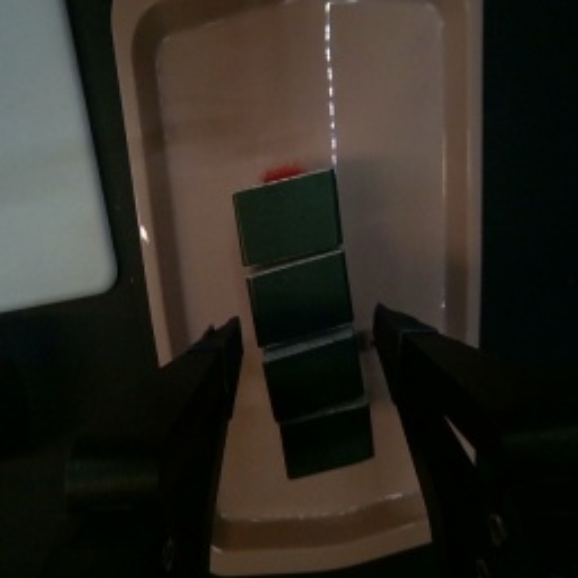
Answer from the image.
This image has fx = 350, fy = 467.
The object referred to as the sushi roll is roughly 3.9 centimetres long.
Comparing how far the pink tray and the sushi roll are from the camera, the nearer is the sushi roll.
